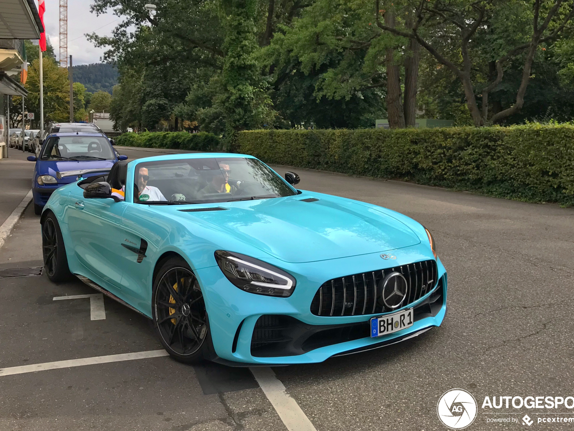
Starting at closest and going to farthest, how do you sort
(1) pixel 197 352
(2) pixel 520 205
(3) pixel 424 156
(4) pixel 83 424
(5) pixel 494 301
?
(4) pixel 83 424
(1) pixel 197 352
(5) pixel 494 301
(2) pixel 520 205
(3) pixel 424 156

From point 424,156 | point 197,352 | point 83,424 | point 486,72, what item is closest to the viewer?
point 83,424

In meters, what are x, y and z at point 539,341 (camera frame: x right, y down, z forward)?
(1.89, 0.94, 4.29)

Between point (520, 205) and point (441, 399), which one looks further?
point (520, 205)

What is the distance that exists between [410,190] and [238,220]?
12.9 m

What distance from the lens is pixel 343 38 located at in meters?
24.4

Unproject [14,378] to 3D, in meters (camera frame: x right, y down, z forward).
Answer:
(-1.80, 1.08, 3.81)

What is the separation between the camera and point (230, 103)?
34.4m

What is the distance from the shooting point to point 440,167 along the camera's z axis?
16.9m

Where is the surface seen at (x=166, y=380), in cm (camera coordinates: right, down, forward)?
(-78, 107, 372)

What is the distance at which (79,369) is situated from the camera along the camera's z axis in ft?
13.0

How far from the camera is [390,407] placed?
3.28 meters

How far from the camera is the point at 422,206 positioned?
12.6m

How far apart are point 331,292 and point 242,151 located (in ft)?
100

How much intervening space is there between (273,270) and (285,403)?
0.78 metres

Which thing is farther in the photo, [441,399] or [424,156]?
[424,156]

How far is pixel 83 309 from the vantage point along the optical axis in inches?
212

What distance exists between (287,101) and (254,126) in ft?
17.6

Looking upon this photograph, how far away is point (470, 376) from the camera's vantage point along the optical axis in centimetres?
368

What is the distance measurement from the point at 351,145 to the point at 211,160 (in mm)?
16753

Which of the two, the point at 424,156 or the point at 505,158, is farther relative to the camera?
the point at 424,156

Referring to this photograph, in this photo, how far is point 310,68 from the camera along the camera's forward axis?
94.6 ft

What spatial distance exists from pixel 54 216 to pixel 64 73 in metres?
80.0
